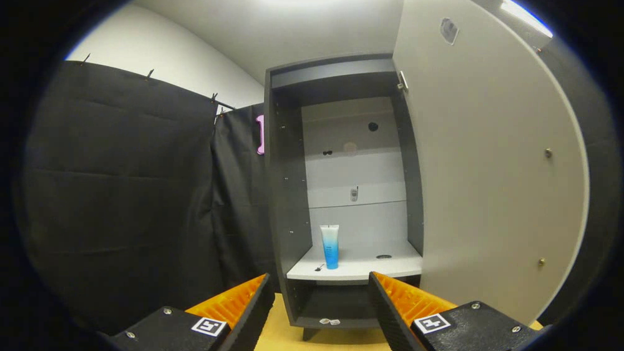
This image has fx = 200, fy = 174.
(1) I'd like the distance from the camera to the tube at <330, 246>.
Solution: About 17.8 inches from the camera.
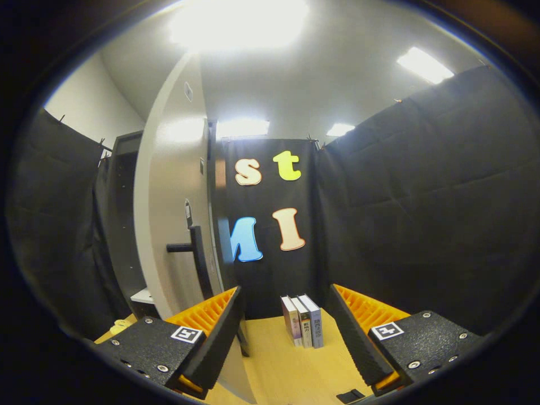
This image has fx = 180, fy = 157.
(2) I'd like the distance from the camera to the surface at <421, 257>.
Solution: About 22.0 inches from the camera.
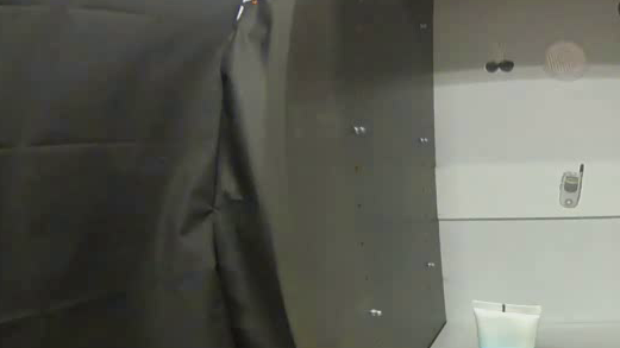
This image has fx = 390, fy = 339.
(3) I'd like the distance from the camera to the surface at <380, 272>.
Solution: About 12.4 inches from the camera.
